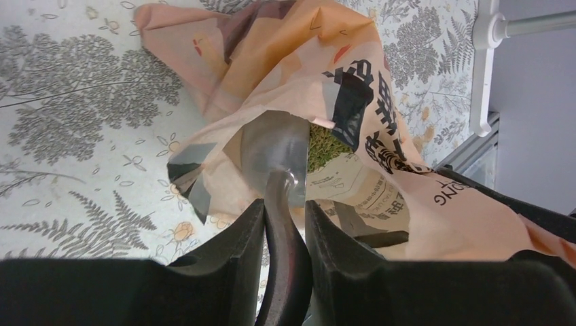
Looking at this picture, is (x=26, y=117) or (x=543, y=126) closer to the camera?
(x=26, y=117)

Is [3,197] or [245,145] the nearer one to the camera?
[245,145]

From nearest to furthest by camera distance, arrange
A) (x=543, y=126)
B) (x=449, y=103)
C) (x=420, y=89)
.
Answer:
1. (x=420, y=89)
2. (x=449, y=103)
3. (x=543, y=126)

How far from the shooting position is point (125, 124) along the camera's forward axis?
0.225m

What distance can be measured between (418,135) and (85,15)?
44.3 centimetres

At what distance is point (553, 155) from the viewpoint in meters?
0.594

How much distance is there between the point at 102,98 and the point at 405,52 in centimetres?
37.2

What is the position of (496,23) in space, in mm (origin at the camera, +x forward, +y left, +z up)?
(479, -343, 237)

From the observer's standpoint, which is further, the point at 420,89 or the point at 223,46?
the point at 420,89

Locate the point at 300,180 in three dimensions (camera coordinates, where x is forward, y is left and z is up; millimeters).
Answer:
(151, -6, -7)

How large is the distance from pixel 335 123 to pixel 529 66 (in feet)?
2.038

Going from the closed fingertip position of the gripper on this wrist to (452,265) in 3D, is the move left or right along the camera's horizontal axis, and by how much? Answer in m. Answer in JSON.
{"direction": "right", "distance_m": 0.021}

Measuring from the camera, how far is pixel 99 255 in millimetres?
235

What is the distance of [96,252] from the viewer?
0.233m

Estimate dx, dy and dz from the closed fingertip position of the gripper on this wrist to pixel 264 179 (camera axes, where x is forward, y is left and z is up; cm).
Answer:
(0.6, 1.1, 1.2)

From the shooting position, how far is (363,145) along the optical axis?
0.163 m

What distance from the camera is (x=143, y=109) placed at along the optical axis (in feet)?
0.756

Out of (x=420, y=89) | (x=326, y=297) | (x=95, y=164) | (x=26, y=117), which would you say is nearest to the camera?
(x=326, y=297)

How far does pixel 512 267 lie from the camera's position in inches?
1.30

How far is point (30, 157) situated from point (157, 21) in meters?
0.131

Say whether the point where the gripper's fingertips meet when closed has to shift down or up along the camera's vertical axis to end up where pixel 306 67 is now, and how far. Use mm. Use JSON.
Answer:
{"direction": "up", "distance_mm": 77}

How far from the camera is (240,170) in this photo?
163 mm

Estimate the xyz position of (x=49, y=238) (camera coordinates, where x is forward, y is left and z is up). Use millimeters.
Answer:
(213, 177, -53)

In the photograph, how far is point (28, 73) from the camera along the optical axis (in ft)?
0.613

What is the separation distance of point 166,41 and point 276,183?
0.158m

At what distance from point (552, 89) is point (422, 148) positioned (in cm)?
30.5

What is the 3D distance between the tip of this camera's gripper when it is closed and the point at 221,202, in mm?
36
